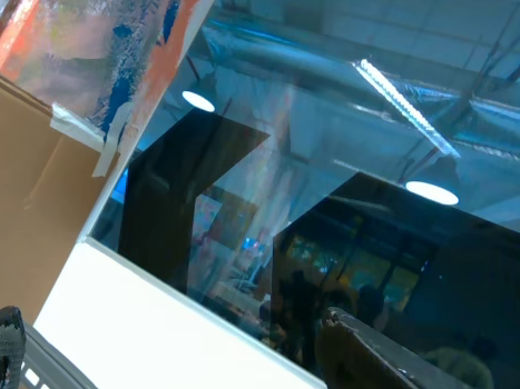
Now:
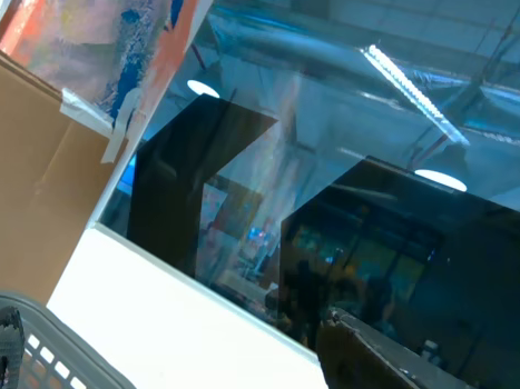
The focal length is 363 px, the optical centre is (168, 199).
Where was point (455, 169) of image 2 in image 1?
[447, 181]
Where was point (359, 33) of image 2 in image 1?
[350, 47]
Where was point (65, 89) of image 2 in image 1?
[55, 104]
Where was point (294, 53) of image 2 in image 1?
[286, 66]
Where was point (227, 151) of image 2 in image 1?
[220, 164]
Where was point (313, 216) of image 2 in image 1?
[307, 226]
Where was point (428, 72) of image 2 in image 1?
[418, 86]
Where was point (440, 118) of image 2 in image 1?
[431, 131]
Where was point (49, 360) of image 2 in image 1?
[34, 383]
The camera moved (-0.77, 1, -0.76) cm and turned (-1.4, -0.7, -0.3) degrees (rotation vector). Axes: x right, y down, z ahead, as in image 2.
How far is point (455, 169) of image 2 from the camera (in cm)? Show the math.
Same point in image 1: (447, 181)
Lens distortion: small
Without the rotation = (447, 181) rotated by (1.4, 0.7, 0.3) degrees = (455, 173)
Parallax in y = 173 - 169 = 4 px, too small to triangulate
Depth ~ 70.1 cm
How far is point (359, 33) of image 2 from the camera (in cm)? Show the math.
Same point in image 1: (350, 47)
Lens distortion: small
Without the rotation = (350, 47) rotated by (1.4, 0.7, 0.3) degrees = (358, 36)
Parallax in y = 36 - 33 = 3 px, too small to triangulate
Depth ~ 79.1 cm
